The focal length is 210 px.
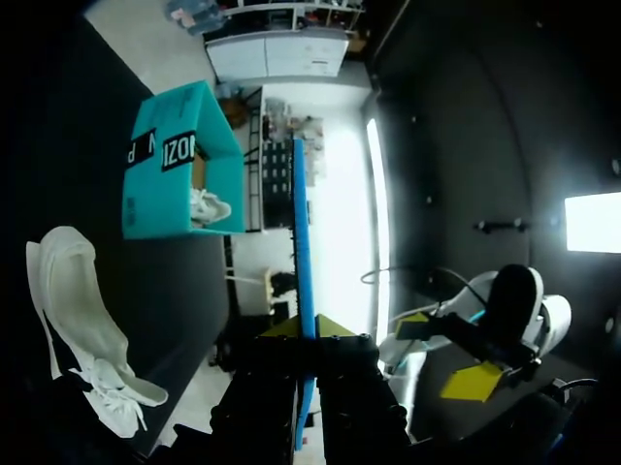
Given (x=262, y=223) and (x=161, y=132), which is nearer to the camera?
(x=161, y=132)

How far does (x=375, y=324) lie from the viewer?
3.383 m

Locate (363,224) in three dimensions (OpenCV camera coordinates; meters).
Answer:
(0.849, -0.235, 3.330)

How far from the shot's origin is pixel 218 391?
6.013ft

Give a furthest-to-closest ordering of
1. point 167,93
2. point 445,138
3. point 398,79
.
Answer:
point 398,79, point 445,138, point 167,93

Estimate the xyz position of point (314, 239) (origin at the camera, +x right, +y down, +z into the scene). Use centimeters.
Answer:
(4.2, 2.2, 320.4)

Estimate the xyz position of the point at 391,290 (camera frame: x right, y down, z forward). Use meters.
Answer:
(1.234, 0.807, 2.957)

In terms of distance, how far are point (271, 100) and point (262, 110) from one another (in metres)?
0.453

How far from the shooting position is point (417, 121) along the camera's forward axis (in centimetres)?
273.6

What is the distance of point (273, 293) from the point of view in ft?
9.757

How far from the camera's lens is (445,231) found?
2539 millimetres

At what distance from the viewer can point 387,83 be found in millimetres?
2745

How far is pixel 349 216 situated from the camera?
329.2cm

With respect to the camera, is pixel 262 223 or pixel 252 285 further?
pixel 252 285

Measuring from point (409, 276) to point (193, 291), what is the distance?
3308 millimetres

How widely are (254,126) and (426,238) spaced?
135.47 inches

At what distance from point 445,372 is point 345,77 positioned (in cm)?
505.3

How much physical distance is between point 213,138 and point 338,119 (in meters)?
3.425

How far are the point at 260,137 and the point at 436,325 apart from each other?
2.982 metres

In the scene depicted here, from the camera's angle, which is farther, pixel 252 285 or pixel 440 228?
pixel 252 285

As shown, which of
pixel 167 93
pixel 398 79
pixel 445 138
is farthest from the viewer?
pixel 398 79

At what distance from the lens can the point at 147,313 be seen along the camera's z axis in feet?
0.951

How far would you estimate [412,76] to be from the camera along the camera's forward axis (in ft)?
7.989
